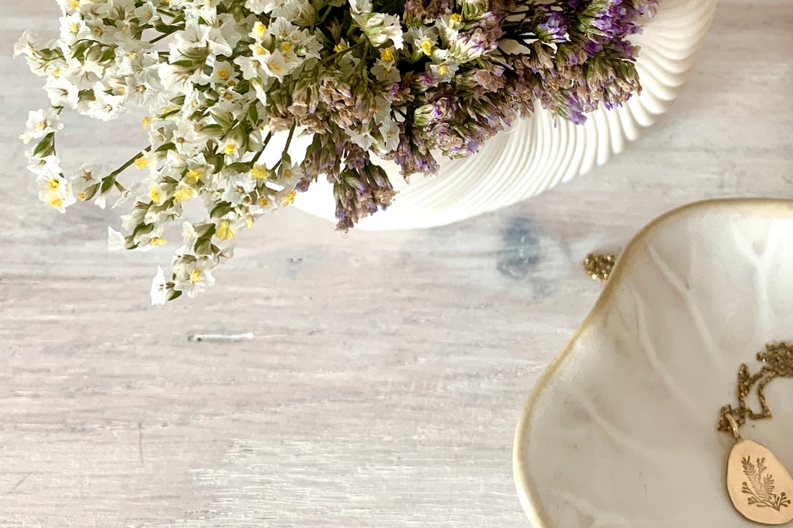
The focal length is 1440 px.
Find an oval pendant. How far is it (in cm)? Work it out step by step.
Position in the image: (760, 485)
Edges: (734, 444), (785, 523)
Span in pixels = √((785 - 734)² + (523 - 444)²) = 94 px
Actual span ≈ 1.9 cm
Distance from the camera = focal length × actual span / span in pixels = 1440 × 1.9 / 94 = 29.1 cm
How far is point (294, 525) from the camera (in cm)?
29.6
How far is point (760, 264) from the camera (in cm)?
30.2
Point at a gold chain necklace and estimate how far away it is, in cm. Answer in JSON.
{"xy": [782, 359], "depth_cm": 30.2}
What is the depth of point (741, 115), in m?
0.337
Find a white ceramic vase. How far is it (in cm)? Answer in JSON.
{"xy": [605, 128], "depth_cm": 31.2}
